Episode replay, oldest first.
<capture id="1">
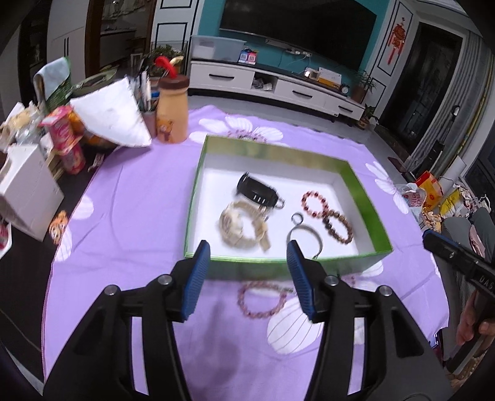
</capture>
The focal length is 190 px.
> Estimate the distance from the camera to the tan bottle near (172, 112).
Roughly 32.6 centimeters.
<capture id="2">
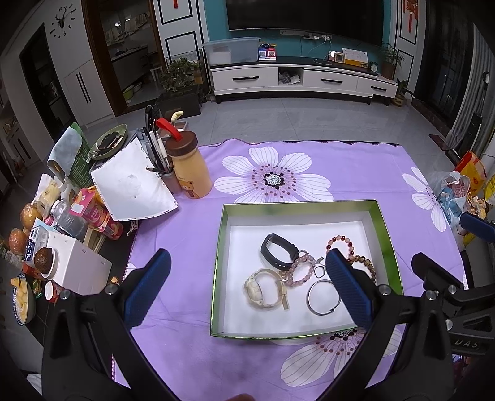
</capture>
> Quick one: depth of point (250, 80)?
Its depth is about 150.8 centimeters.
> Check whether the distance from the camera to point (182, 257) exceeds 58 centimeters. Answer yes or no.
no
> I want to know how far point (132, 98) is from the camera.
Around 237.5 centimeters.
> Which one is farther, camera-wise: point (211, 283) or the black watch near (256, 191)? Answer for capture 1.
Probably the black watch near (256, 191).
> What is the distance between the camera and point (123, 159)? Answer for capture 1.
Roughly 30.9 centimeters.
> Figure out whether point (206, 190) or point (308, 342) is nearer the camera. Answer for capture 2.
Pretty sure it's point (308, 342).
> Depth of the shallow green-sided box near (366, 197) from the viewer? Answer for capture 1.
Its depth is about 28.1 centimeters.
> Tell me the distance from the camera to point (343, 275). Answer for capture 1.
It's 25.1 centimeters away.
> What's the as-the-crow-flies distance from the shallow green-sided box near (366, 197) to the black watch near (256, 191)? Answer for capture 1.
I'd say 19.1 centimeters.
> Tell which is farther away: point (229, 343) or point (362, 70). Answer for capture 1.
My answer is point (362, 70).
